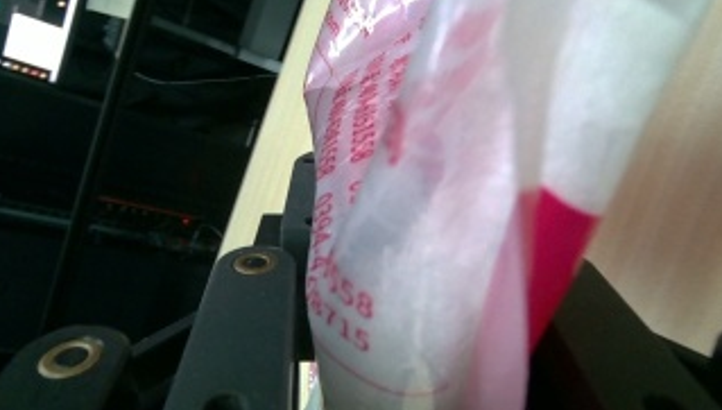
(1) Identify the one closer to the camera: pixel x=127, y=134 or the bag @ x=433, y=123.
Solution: the bag @ x=433, y=123
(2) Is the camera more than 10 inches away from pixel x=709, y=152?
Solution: no
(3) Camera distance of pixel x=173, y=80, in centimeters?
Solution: 155.1 centimeters
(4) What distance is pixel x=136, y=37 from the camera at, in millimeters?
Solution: 1116 millimeters
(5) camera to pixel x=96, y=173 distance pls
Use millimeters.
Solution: 1132 millimeters
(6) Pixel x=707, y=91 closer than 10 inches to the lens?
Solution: yes
